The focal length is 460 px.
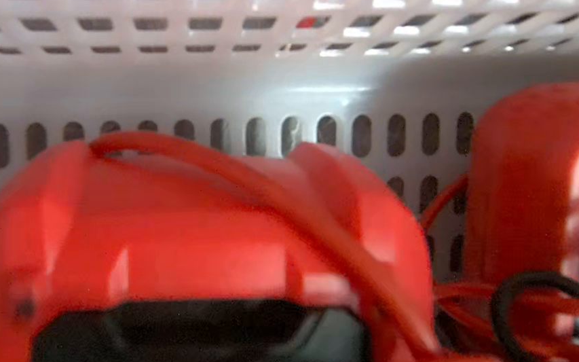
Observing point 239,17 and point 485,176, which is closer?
point 239,17

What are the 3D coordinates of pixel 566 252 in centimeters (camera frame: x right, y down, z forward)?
(5.2, 1.2, 10.4)

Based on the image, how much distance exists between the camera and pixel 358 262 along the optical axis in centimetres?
6.8

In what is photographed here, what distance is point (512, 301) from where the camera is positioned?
0.11m

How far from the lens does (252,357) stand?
0.07m

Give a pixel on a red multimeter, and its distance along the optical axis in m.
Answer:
(182, 236), 0.065 m

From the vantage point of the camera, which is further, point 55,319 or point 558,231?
point 558,231

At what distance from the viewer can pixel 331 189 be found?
78 mm

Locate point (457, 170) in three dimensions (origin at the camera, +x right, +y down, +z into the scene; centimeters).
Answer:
(4.3, -0.3, 13.7)

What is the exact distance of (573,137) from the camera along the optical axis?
0.331ft

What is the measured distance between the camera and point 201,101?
0.380 ft

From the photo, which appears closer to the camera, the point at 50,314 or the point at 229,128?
the point at 50,314

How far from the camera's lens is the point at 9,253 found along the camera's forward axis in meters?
0.06

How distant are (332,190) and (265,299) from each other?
2.1 centimetres

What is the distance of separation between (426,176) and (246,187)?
76mm

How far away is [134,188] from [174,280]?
0.02 meters

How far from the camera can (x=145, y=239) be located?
64mm

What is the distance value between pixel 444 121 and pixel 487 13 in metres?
0.04
